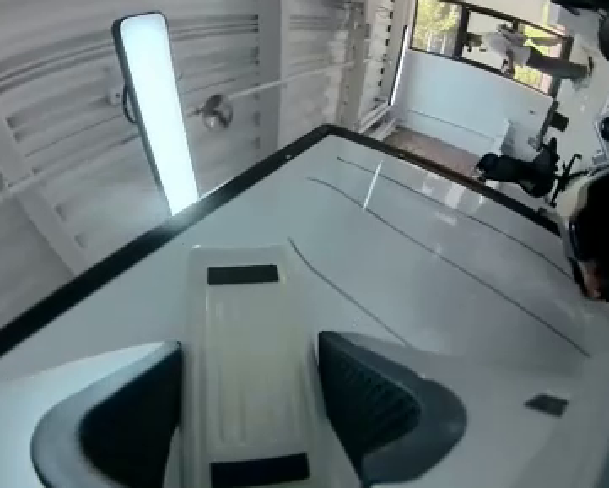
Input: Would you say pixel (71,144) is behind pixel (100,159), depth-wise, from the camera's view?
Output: no
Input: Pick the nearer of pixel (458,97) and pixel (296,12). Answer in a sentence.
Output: Between pixel (458,97) and pixel (296,12), the one closer to the camera is pixel (296,12).
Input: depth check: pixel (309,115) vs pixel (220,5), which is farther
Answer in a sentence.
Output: Between pixel (220,5) and pixel (309,115), the one that lies farther from the camera is pixel (309,115).
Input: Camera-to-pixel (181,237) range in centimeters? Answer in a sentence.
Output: Measured from the camera, pixel (181,237) is 20.8 cm away.
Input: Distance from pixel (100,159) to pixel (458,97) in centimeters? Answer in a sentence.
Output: Taking depth into account, pixel (458,97) and pixel (100,159) are 545.5 cm apart.
